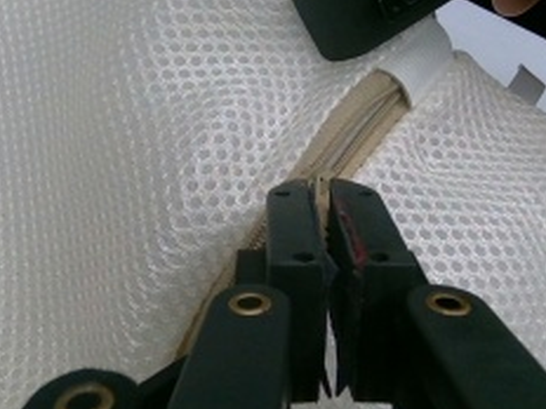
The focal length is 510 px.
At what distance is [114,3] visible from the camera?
168 mm

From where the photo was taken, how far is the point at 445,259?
0.120 m

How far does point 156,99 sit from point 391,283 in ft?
0.341

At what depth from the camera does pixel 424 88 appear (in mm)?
159

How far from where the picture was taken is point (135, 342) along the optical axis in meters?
0.119

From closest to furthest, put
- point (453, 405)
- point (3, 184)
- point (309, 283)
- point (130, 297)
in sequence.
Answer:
point (453, 405) → point (309, 283) → point (130, 297) → point (3, 184)

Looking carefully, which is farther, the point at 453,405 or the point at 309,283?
the point at 309,283

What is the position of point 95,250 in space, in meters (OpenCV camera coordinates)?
(-0.051, 0.013, 0.145)

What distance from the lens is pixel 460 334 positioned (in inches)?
2.49

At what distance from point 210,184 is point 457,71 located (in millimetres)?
91

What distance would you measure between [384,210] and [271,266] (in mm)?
27

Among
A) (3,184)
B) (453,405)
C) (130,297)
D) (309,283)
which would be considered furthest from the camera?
(3,184)

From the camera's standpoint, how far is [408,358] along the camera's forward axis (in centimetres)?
7.0

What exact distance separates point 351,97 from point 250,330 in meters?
0.098

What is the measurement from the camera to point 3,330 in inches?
5.96

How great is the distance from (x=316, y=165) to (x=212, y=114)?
3.4 cm

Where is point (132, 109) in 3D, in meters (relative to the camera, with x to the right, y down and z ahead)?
(-0.043, -0.030, 0.157)

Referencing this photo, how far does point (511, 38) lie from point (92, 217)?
13.41 inches

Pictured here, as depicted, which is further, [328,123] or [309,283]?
[328,123]

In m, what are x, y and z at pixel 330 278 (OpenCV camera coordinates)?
(0.010, 0.013, 0.088)

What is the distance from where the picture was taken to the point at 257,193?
134 mm

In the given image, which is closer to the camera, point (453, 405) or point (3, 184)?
point (453, 405)

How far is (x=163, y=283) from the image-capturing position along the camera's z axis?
120mm
